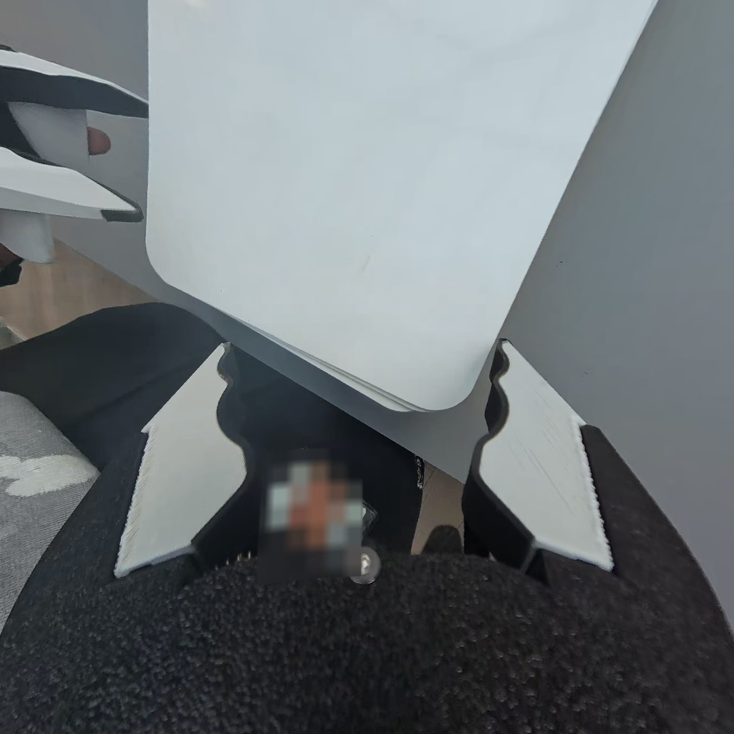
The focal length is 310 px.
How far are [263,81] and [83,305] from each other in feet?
7.647

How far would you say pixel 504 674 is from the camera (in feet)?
0.133

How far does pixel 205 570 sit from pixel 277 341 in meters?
0.140

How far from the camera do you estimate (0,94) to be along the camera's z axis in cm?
16.4

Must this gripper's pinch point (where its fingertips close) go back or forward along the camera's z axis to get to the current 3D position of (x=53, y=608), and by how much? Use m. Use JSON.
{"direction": "back", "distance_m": 0.103}

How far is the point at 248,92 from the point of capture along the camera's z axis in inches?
6.09

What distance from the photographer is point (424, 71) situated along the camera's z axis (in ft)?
0.395

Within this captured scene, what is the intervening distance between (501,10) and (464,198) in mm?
58

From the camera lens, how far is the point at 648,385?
0.165 metres

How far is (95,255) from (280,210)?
1.123ft

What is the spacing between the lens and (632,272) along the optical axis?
0.156 metres

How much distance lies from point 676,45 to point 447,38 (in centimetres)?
10.4

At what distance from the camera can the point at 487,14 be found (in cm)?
10.8

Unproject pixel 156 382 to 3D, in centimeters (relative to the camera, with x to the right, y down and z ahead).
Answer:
(-16.9, 1.3, 24.7)

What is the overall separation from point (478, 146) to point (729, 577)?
260mm

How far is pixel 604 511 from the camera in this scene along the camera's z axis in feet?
0.210

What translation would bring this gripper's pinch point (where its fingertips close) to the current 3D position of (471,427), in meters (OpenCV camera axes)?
(0.073, 0.057, 0.062)

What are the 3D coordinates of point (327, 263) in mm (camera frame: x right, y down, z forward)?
(-21, -53, 159)

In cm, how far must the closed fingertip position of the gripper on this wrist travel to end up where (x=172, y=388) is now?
18.5

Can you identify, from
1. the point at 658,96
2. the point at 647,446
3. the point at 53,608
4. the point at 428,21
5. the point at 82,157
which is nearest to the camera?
the point at 53,608

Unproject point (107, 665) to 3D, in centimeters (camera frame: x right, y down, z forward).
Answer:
(-3.7, 4.2, 4.3)

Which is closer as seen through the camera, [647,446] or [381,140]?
[381,140]

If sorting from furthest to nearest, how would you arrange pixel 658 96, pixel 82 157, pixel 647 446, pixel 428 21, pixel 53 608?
pixel 82 157 → pixel 647 446 → pixel 658 96 → pixel 428 21 → pixel 53 608

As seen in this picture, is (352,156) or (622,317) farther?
(622,317)

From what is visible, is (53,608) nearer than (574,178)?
Yes

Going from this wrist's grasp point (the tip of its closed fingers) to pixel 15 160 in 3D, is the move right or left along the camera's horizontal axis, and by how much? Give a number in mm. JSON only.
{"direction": "left", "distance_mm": 150}

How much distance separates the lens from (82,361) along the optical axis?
0.248 metres
